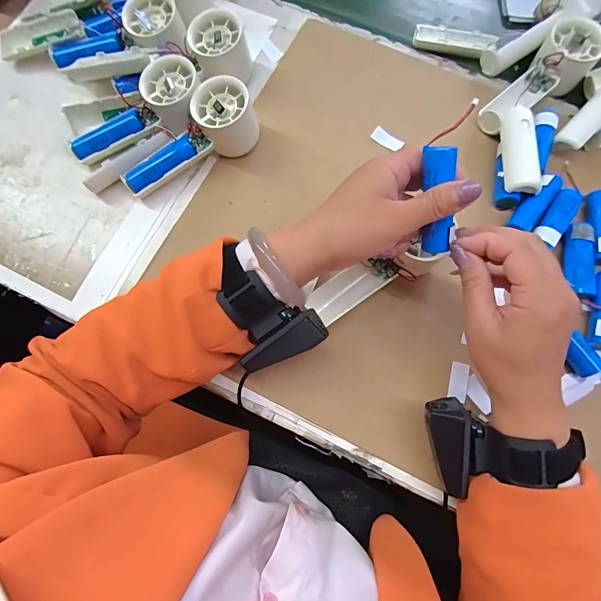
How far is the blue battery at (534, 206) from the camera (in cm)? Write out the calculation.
Opposite edges: (556, 174), (518, 229)
True size ≈ 6.6 cm
Size in the image = √((556 − 518)² + (229 − 174)²) = 67 px
Focal length ≈ 370 px
Depth = focal length × true size / size in the image = 370 × 6.6 / 67 = 36.4 cm
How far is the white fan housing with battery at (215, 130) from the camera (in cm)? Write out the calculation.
Opposite edges: (239, 79), (138, 197)
True size ≈ 15.8 cm
Size in the image = √((239 − 138)² + (197 − 79)²) = 155 px
Depth = focal length × true size / size in the image = 370 × 15.8 / 155 = 37.7 cm
